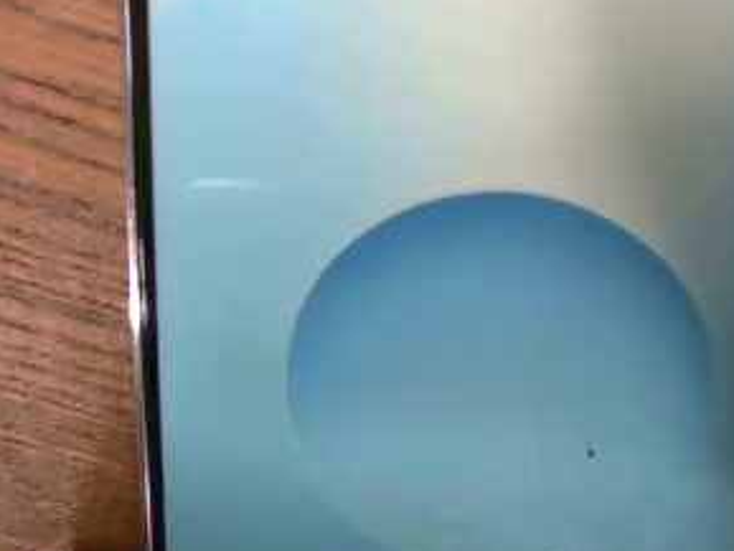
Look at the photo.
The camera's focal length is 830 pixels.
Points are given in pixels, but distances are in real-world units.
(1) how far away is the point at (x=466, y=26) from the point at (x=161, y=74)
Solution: Somewhere around 28 millimeters.
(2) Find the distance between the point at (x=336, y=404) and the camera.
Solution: Roughly 88 millimeters.
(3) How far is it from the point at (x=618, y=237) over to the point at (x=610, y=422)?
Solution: Just about 20 millimeters.
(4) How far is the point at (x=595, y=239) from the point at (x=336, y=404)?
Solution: roughly 32 millimeters
